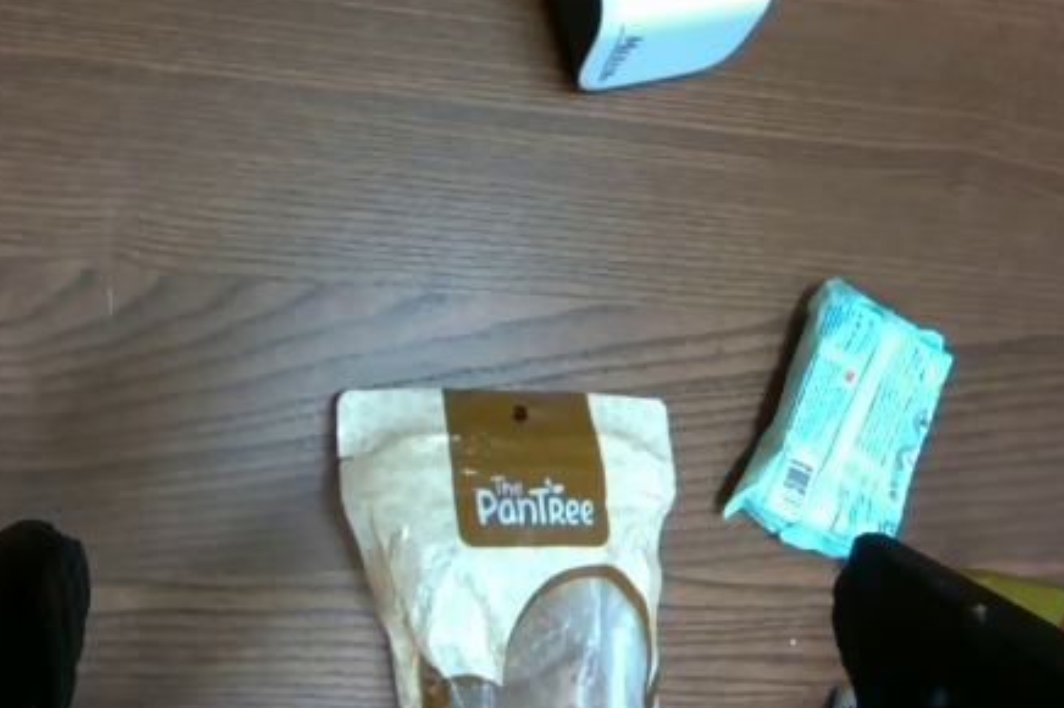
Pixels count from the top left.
is the teal packet thinner than 6 inches across
A: Yes B: No
Answer:
A
how far the teal packet at x=828, y=477 from the tan snack pouch at x=508, y=484
A: 12.8 inches B: 6.1 inches
Answer:
B
Need the teal packet's length.
A: 4.6 inches B: 3.3 inches
Answer:
A
